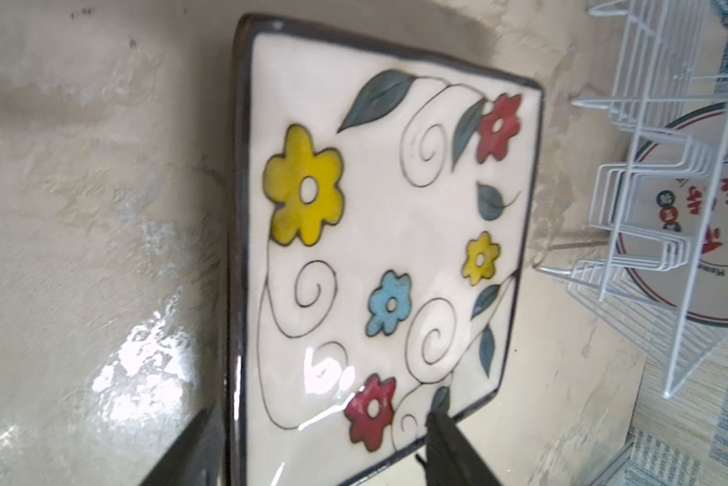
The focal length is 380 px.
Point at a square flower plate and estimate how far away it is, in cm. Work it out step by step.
Position in the image: (387, 138)
Opposite edges: (376, 472), (389, 43)
Span in pixels = √((389 - 376)² + (472 - 43)²) = 429 px
Actual span ≈ 21.3 cm
Depth = focal length × actual span / span in pixels = 380 × 21.3 / 429 = 18.9 cm
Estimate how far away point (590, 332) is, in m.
0.495
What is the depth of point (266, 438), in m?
0.171
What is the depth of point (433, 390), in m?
0.242
